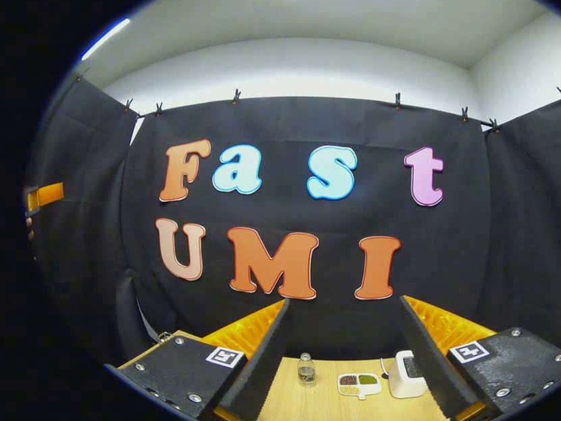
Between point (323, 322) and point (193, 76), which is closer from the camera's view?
point (323, 322)

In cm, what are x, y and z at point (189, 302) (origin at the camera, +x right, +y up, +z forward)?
(-45.6, -46.7, 86.4)

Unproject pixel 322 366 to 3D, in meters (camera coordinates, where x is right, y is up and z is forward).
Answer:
(0.110, -0.741, 0.674)

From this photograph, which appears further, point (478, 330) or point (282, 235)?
point (282, 235)

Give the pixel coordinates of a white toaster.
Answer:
(406, 375)

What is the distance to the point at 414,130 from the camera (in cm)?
74.6

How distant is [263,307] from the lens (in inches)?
31.07

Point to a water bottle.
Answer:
(306, 370)

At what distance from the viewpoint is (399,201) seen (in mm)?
728

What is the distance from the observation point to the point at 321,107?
82.0 centimetres

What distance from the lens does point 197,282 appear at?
2.787 ft

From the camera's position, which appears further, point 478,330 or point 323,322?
point 323,322

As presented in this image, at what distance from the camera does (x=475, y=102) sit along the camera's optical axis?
3.235ft

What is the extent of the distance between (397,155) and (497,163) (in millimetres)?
535

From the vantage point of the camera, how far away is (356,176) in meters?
0.769

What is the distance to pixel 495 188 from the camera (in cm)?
60.6

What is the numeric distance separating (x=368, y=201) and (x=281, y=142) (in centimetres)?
43.0

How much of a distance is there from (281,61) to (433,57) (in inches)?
50.24

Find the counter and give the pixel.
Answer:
[327, 417]

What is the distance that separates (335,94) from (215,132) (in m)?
0.770
